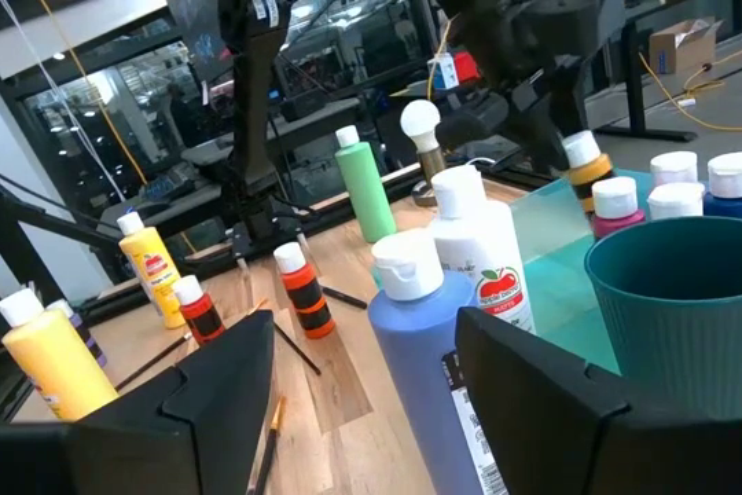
Operator: Should a stitched panorama frame go on the left or right edge to reveal more space on the side of the gripper opposite the yellow bottle at <44, 345>?
1: left
2: right
Robot: 2
Operator: Which side of the frame, right or left, would you cut away to lose the red paint bottle at <198, 307> while keeping the yellow bottle at <44, 345>?
1: left
2: right
Robot: 2
Operator: Reading the scene right to left like a line of text, which comes first, the small purple bottle at <421, 300> or the red paint bottle at <198, 307>?
1: the red paint bottle
2: the small purple bottle
Robot: 2
